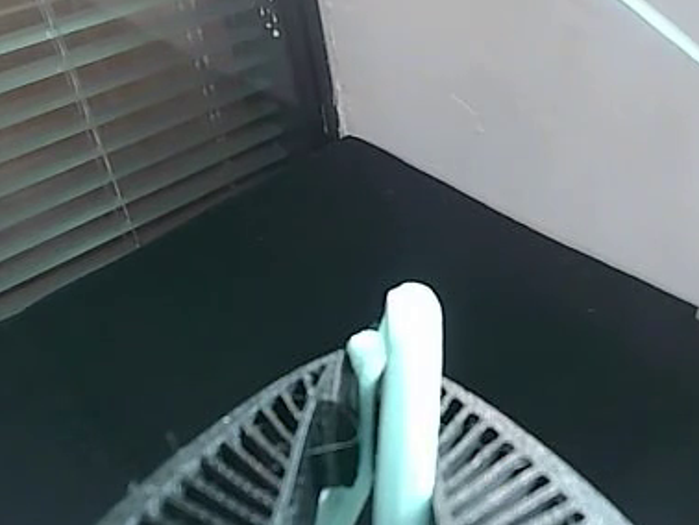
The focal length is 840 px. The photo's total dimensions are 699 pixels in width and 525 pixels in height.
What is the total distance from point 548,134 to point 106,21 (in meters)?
0.301

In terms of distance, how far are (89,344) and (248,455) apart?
53.5cm

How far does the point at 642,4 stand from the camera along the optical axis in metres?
0.411

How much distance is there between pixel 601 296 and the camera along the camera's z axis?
1.823 ft

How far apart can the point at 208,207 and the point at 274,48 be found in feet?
0.462

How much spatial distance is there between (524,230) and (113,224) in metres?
0.310

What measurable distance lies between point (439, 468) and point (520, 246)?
0.520 meters

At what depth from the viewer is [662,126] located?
452 mm

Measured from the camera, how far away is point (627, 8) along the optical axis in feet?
1.379

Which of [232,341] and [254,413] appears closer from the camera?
[254,413]

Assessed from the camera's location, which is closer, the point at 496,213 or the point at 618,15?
the point at 618,15

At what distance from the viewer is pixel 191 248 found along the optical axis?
0.683 meters

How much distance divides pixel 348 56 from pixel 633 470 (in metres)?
0.382

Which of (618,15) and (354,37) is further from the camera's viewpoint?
(354,37)

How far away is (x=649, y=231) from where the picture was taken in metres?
0.512

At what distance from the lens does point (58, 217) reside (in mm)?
615

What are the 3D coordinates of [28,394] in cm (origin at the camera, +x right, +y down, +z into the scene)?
(-21.4, 8.8, 58.2)

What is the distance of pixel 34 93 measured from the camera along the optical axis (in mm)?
559

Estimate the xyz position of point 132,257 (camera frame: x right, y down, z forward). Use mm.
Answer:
(-173, -4, 684)

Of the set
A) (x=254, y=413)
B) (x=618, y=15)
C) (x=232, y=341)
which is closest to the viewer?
(x=254, y=413)

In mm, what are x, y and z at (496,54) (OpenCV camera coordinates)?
(93, -132, 524)

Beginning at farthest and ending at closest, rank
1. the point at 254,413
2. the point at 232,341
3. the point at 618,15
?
the point at 232,341 > the point at 618,15 > the point at 254,413

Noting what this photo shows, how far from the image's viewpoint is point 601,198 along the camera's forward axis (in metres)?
0.530
